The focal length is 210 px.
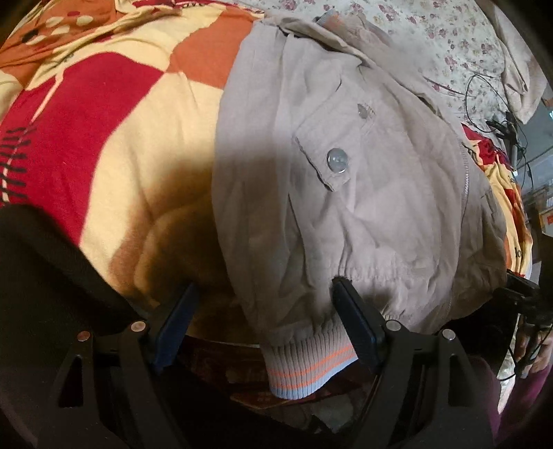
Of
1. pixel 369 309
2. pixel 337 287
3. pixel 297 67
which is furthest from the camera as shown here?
pixel 297 67

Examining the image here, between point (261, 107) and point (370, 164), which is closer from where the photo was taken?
point (261, 107)

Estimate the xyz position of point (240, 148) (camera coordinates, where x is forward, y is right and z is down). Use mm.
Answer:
(103, -13, -39)

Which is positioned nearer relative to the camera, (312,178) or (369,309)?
(369,309)

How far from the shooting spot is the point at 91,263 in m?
0.087

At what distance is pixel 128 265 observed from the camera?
0.310ft

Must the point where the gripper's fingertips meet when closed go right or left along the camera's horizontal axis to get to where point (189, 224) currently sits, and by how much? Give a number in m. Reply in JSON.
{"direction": "left", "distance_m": 0.040}

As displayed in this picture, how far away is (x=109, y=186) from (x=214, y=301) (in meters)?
0.086

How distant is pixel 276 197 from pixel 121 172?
0.281ft

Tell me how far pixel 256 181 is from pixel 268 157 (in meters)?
0.014

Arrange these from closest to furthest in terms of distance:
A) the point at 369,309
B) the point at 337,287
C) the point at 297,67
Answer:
the point at 369,309
the point at 337,287
the point at 297,67

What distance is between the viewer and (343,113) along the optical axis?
0.128 metres

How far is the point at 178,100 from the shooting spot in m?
0.115

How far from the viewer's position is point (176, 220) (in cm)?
10.4

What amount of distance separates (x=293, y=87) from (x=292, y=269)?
0.373 ft

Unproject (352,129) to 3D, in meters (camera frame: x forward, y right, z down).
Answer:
(0.129, 0.059, -0.068)

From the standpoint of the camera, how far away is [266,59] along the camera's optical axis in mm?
124

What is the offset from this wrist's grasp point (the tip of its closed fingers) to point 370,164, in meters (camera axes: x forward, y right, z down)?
(0.004, 0.074, -0.079)

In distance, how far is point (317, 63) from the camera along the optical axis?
142mm

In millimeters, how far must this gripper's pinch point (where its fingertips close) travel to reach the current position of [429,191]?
149

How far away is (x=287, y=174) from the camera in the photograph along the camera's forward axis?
4.04 inches

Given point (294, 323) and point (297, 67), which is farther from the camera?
point (297, 67)

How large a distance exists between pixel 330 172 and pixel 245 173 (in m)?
0.050

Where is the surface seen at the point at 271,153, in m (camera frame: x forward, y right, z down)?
(0.102, 0.003, -0.036)

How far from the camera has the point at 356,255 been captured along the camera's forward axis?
4.27 inches

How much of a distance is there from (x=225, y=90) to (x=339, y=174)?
0.090 m

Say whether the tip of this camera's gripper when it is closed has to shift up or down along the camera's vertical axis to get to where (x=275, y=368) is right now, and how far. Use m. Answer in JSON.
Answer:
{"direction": "down", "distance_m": 0.042}
